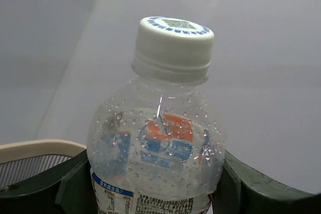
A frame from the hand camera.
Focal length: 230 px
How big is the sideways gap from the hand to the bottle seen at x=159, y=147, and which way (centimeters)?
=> Right 0.3 cm.
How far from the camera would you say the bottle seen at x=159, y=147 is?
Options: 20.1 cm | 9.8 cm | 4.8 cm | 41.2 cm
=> 9.8 cm
